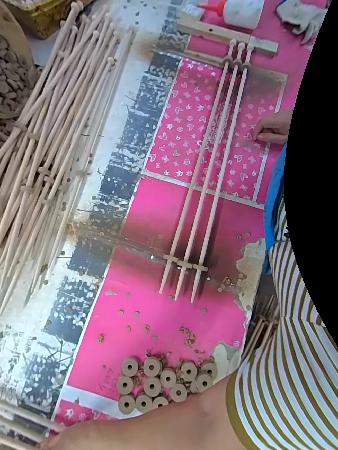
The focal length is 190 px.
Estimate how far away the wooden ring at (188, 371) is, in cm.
42.0
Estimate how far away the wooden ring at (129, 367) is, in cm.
42.1
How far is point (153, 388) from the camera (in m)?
0.40
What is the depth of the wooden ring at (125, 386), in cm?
41.4
